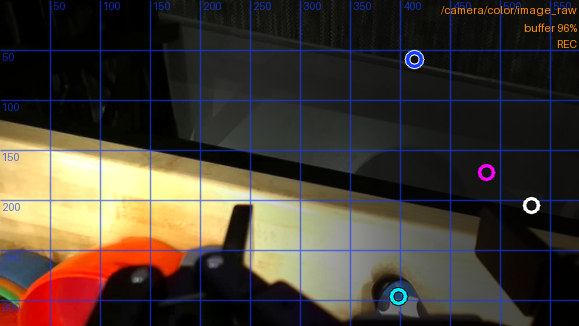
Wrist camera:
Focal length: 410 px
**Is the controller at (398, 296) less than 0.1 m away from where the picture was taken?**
nope

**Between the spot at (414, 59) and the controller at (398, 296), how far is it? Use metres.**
1.000 m

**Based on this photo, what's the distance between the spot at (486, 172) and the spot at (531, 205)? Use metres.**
0.181 m

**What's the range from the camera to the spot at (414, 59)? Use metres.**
1.185 m

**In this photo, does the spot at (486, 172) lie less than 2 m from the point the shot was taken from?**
yep

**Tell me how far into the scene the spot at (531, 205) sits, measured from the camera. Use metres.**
1.266 m

